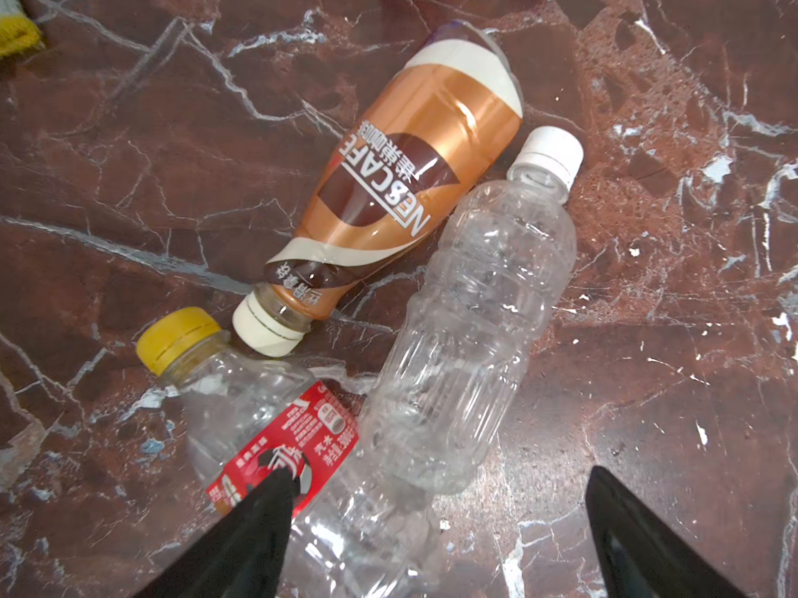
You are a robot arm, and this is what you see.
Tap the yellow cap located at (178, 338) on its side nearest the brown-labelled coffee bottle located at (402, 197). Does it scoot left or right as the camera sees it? left
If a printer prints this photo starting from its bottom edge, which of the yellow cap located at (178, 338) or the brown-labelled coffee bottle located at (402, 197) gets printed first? the yellow cap
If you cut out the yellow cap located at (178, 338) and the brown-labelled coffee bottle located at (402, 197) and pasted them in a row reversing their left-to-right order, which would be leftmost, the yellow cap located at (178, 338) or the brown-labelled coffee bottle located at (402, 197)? the brown-labelled coffee bottle
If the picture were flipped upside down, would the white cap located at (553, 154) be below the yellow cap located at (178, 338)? yes
